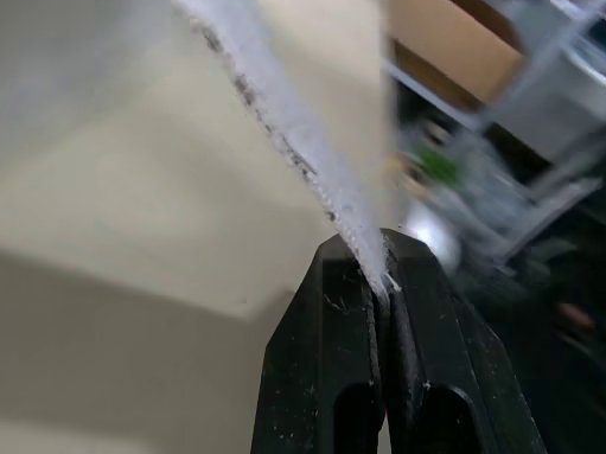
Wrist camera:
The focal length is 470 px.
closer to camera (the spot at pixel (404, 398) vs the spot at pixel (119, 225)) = the spot at pixel (404, 398)
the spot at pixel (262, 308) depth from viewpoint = 9.8 cm
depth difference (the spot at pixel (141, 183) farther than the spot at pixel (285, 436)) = 4.4 cm
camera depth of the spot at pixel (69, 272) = 8.3 cm
